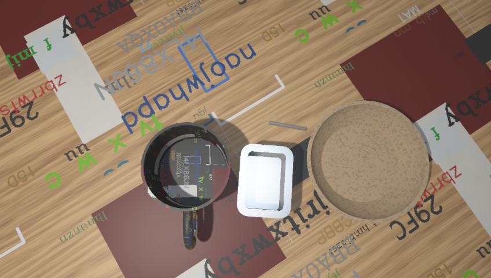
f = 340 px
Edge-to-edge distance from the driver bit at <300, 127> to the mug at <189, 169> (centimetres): 6.5 centimeters
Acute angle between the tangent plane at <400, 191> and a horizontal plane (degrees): 50°
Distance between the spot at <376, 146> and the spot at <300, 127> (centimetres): 9.7 centimeters
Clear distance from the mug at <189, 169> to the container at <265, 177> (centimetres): 1.0 centimeters
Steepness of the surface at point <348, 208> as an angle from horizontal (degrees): 53°
